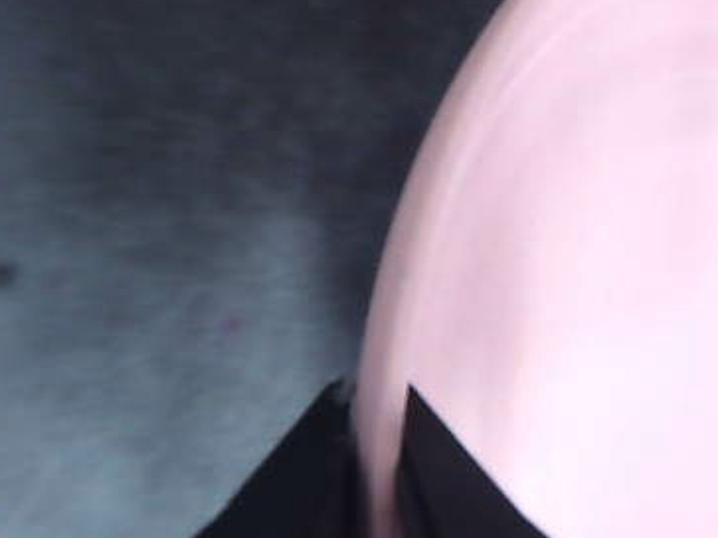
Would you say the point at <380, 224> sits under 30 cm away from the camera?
yes
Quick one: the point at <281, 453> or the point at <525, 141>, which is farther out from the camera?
the point at <525, 141>
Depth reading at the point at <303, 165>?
~18.3 cm
